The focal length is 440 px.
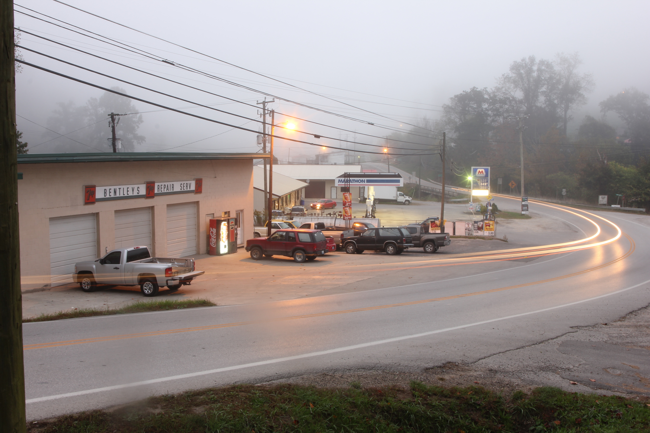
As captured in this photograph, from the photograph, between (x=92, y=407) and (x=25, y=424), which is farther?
(x=92, y=407)

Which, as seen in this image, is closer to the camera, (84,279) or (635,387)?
(635,387)

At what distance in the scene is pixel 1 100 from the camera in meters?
3.24

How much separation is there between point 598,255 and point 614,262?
2.80 metres

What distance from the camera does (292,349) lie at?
8.38 meters

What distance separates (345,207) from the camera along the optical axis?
38438 mm

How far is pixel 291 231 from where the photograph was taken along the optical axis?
24.3 m

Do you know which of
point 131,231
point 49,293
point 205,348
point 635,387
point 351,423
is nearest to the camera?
point 351,423

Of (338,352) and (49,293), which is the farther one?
(49,293)

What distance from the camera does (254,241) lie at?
82.8 feet

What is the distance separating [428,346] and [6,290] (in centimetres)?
745

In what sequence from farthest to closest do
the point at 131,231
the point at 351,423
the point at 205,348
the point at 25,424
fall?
the point at 131,231 > the point at 205,348 > the point at 351,423 > the point at 25,424

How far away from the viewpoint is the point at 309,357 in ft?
26.0

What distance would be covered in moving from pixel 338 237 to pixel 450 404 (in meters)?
24.3

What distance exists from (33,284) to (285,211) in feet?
125

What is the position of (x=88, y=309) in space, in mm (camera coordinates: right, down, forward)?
(-6759, 2671, 12672)

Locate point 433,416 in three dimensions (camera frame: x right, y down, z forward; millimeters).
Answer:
(1326, 2453, 5434)

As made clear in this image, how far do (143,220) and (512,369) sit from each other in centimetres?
1948

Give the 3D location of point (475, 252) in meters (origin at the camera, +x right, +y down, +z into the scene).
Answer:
(9.58, 2.30, 28.16)

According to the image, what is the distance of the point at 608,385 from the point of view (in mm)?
7031

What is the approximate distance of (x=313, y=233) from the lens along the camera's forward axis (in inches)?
949

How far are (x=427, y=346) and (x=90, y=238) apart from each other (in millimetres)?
16346

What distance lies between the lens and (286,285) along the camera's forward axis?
1739 centimetres
